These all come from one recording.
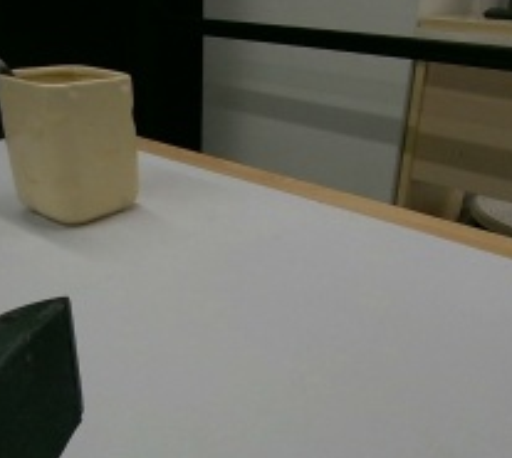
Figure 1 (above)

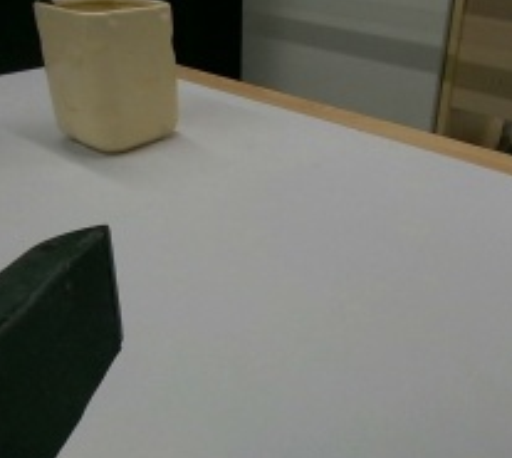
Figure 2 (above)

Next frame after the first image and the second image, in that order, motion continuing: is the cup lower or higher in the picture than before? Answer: higher
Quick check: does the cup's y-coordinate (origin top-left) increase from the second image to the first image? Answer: yes
